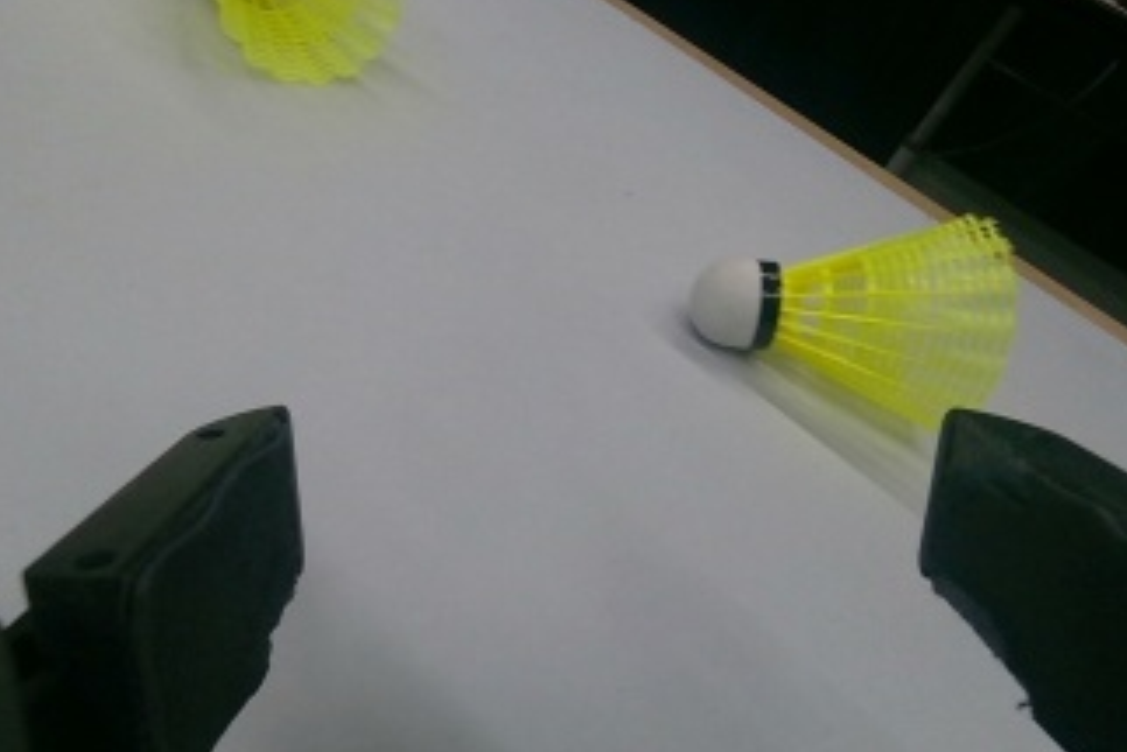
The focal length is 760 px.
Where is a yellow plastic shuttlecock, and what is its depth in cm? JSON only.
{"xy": [313, 22], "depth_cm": 26.6}
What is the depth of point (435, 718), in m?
0.125
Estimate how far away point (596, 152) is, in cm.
29.9
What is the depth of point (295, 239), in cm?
19.7
